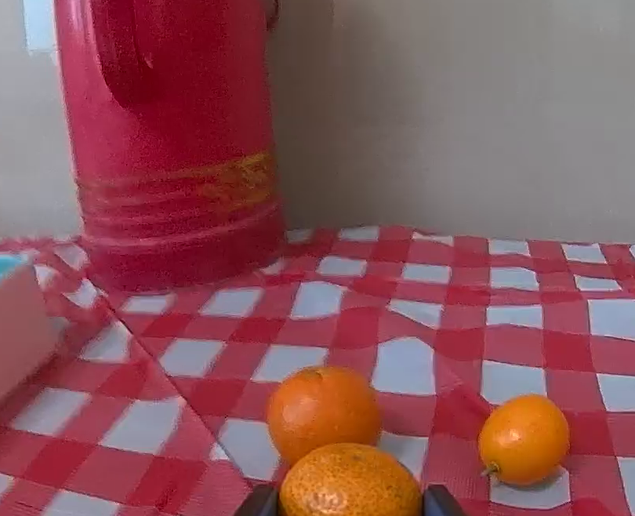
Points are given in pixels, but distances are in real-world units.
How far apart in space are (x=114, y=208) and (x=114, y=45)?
108mm

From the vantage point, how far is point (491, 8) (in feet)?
1.31

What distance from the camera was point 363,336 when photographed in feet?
0.96

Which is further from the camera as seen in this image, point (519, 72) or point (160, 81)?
point (519, 72)

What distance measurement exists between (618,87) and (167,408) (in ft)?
1.25

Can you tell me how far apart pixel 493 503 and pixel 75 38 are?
342mm

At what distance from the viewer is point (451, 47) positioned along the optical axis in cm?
41.7

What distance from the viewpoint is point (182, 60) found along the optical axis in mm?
328

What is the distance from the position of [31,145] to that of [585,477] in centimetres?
56.4

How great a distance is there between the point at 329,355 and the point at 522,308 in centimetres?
11.0

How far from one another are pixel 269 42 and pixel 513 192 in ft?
0.74

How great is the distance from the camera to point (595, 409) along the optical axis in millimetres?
224

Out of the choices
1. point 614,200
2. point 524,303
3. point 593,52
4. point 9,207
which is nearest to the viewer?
point 524,303

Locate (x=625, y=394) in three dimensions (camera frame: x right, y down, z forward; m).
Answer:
(0.138, 0.057, 0.231)

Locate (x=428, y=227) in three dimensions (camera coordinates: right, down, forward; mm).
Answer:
(89, -26, 467)

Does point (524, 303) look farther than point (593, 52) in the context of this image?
No

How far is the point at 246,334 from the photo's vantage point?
31.1 centimetres

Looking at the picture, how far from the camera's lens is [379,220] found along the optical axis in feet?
1.56

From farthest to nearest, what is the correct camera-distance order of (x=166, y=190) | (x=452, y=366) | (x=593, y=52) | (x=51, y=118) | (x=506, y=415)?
(x=51, y=118)
(x=593, y=52)
(x=166, y=190)
(x=452, y=366)
(x=506, y=415)

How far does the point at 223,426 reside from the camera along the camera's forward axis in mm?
235

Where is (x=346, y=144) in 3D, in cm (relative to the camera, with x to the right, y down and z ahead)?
(2.2, -9.1, 46.4)

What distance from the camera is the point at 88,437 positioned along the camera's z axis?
0.23m

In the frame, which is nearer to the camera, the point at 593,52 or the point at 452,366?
the point at 452,366
